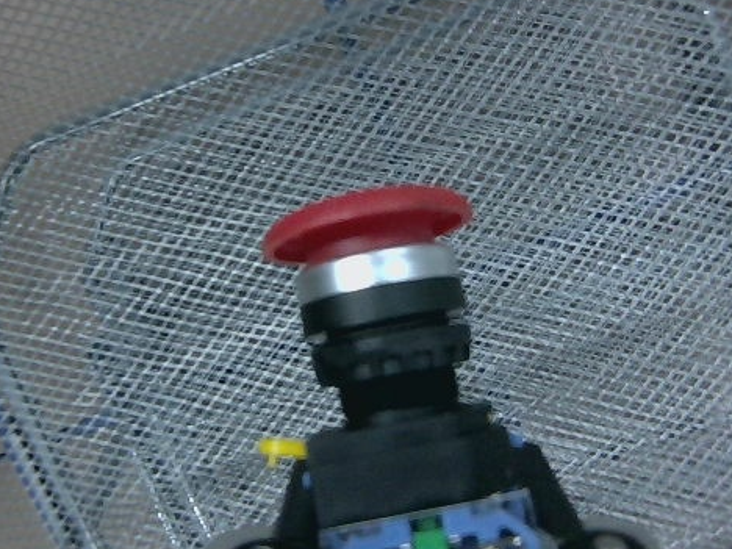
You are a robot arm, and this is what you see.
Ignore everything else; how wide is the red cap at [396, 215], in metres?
0.010 metres
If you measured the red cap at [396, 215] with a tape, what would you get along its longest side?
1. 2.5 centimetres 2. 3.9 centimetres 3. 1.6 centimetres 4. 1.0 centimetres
2.
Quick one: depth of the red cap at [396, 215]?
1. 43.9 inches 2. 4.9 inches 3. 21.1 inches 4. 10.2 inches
2.
